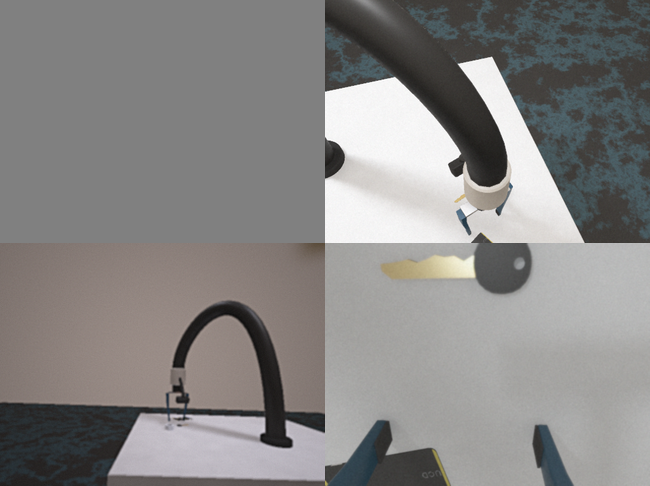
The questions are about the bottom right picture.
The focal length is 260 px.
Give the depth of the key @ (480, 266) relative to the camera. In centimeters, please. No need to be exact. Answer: Approximately 9 cm.
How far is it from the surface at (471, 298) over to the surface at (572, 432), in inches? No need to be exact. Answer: approx 3 in
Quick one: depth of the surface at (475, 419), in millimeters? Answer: 118 mm from the camera.
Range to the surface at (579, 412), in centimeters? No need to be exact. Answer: Maybe 12 cm.
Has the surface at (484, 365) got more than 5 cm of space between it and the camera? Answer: yes
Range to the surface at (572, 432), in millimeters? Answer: Looks like 121 mm.
